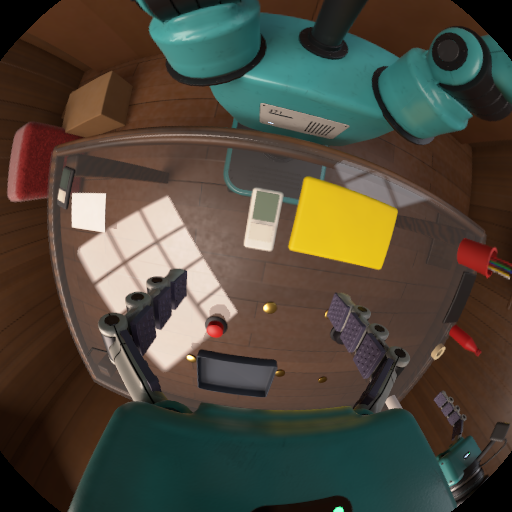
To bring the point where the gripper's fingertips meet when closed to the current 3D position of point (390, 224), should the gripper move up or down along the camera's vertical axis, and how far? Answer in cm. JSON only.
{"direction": "up", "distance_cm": 9.5}

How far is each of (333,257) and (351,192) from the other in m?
0.128

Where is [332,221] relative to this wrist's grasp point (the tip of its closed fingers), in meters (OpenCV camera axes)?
(0.135, -0.093, 0.183)

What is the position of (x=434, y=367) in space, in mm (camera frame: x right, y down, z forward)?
(1855, 1159, 1156)

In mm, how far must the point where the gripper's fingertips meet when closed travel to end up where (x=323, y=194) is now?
248

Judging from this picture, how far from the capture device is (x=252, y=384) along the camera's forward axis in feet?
1.551

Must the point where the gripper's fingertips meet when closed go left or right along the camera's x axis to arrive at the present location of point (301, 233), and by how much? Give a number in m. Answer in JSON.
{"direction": "right", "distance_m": 0.077}

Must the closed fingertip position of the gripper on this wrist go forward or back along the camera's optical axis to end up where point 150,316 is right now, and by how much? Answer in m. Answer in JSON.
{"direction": "back", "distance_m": 0.060}

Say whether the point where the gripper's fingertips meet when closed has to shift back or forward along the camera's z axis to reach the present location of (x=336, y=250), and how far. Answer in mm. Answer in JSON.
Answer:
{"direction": "forward", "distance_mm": 199}

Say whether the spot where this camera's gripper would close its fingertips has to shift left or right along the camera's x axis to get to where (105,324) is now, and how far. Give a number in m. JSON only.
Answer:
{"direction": "left", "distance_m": 0.070}

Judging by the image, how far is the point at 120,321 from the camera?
0.226 feet

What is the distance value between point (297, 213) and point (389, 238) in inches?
8.23

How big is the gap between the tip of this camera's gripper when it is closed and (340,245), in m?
0.255

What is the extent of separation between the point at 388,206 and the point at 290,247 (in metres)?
0.224

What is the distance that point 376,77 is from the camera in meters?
0.187

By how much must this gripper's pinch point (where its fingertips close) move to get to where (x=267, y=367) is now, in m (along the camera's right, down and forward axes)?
(0.026, 0.262, 0.304)

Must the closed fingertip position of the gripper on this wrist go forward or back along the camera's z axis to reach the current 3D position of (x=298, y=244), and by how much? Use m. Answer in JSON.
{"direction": "forward", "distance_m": 0.196}

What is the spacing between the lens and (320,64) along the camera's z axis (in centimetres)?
19.0

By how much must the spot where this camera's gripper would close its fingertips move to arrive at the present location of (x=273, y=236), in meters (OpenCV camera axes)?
(0.027, -0.065, 0.197)

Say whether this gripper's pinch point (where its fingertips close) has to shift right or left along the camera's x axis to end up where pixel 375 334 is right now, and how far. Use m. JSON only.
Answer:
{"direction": "right", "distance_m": 0.066}
